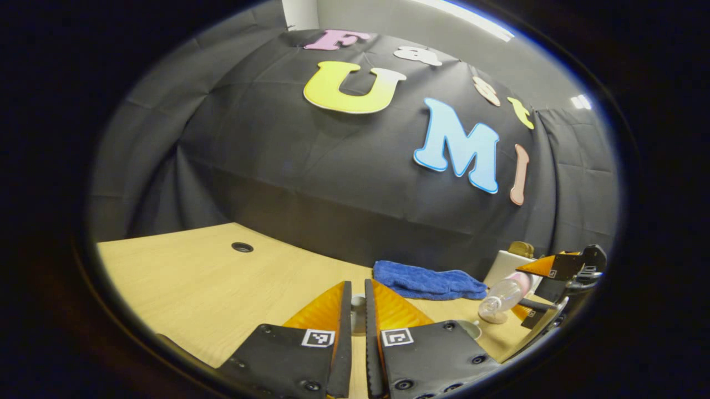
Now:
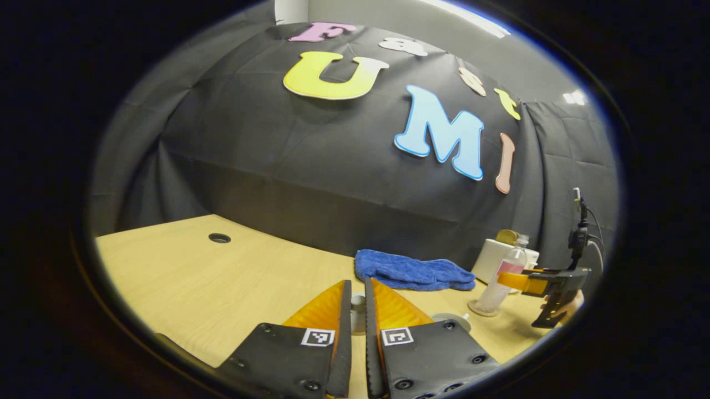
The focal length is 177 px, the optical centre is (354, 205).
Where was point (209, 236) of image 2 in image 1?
[232, 245]
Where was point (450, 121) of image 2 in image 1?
[467, 134]
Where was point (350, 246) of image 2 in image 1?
[370, 258]
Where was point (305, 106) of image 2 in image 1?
[326, 119]
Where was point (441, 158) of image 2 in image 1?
[458, 173]
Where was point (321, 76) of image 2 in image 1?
[341, 88]
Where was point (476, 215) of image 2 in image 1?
[490, 228]
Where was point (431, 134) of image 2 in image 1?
[449, 148]
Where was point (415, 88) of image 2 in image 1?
[432, 101]
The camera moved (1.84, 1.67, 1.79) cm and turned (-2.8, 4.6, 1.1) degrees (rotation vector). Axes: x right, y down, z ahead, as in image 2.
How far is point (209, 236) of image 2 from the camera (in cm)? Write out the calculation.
In image 1: (232, 245)
Lens distortion: too large to triangulate
Estimated depth ≈ 31.0 cm
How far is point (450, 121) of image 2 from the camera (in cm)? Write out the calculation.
In image 1: (467, 134)
Lens distortion: too large to triangulate
Estimated depth ≈ 52.2 cm
